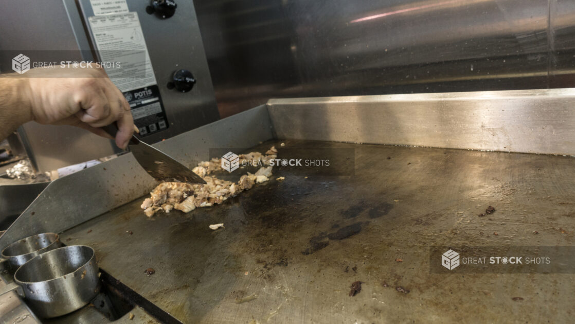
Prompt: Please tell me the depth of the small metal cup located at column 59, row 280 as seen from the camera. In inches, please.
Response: Estimated at 17.8 in.

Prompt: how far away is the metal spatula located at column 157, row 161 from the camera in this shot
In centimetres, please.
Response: Around 64.0 cm.

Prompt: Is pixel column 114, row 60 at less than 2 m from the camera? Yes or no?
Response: Yes

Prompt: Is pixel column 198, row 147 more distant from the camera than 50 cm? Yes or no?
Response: Yes

